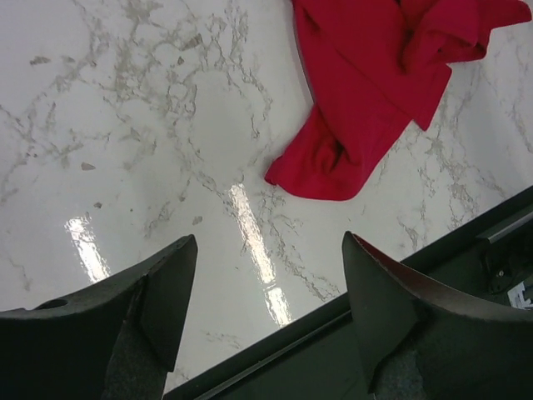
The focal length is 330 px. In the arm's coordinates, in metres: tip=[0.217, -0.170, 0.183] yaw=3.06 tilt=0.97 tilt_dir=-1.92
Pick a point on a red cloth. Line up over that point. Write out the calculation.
Red cloth: pixel (360, 45)
Going straight down, the gripper lands at: (202, 228)
Error right in the image: about 0.172 m
Error up in the image: about 0.204 m
Image right, in the arm's axes = (cos(yaw), sin(yaw)) = (cos(3.06), sin(3.06)) = (-0.997, 0.082)
Image up, in the arm's axes = (-sin(yaw), cos(yaw)) = (-0.082, -0.997)
Move = error right * image right + error up * image up = 0.172 * (-0.997, 0.082) + 0.204 * (-0.082, -0.997) = (-0.188, -0.189) m
New position = tip + move = (0.217, -0.170) + (-0.188, -0.189) = (0.029, -0.359) m
Distance to move = sqrt((-0.188)^2 + (-0.189)^2) = 0.267 m
Lined up before the move (within 0.02 m)? 0.267 >= 0.02, so no
